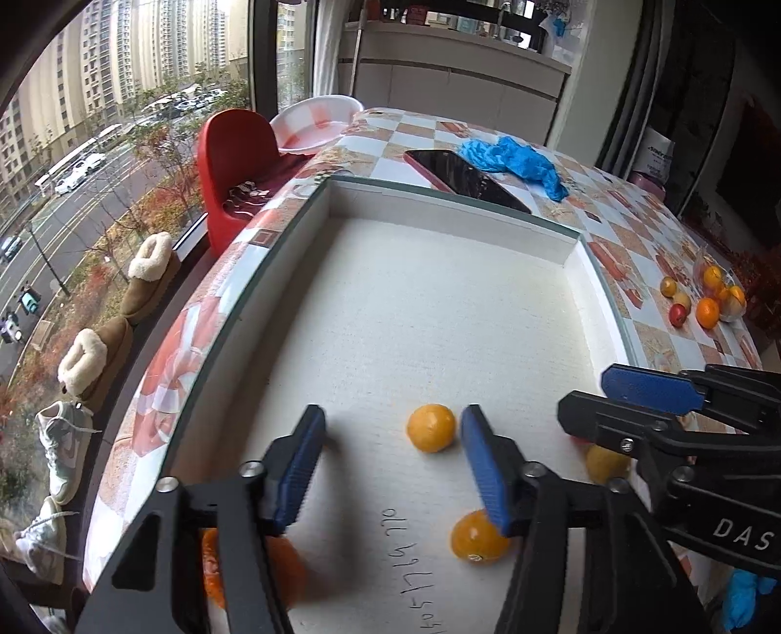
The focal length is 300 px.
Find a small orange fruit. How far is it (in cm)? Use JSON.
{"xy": [431, 428], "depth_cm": 11.7}
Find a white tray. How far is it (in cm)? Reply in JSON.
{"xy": [440, 205], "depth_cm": 21.3}
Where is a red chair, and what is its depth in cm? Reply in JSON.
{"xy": [235, 156], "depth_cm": 64.8}
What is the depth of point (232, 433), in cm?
11.9
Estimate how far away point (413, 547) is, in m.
0.100
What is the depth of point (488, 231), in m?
0.220
